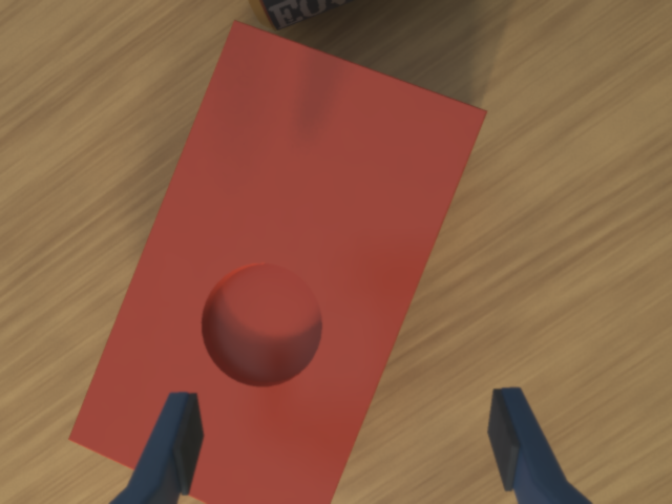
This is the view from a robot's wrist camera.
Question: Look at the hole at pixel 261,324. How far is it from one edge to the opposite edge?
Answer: Roughly 1.5 inches

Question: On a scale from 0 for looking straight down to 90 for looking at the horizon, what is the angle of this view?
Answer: Roughly 7 degrees

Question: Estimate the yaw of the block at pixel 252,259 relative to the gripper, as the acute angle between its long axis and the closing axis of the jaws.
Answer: Roughly 67 degrees

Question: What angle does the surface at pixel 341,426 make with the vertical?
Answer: Roughly 90 degrees

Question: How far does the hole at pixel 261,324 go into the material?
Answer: Roughly 0.3 inches

